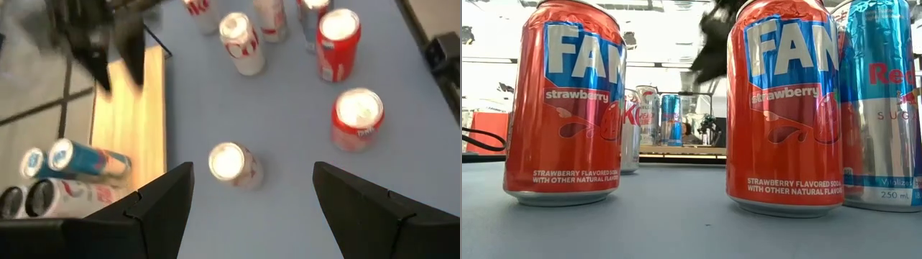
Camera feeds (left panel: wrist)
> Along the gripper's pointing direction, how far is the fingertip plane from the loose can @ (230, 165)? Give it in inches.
about 7.4 in
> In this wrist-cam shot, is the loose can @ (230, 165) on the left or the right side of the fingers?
left
